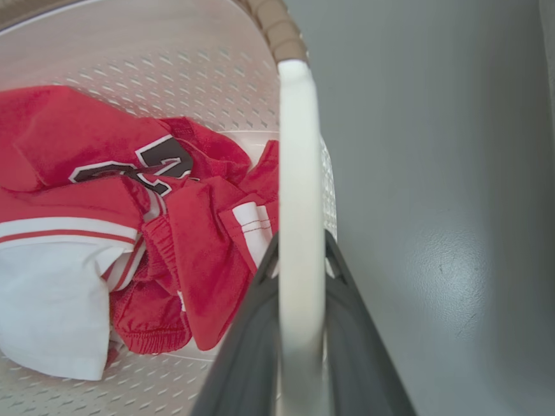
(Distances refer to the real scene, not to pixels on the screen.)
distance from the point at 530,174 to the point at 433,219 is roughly 72 mm
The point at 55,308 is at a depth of 213 mm.
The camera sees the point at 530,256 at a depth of 209 mm.
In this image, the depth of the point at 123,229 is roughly 213 mm.
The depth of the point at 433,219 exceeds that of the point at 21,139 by 33 mm.
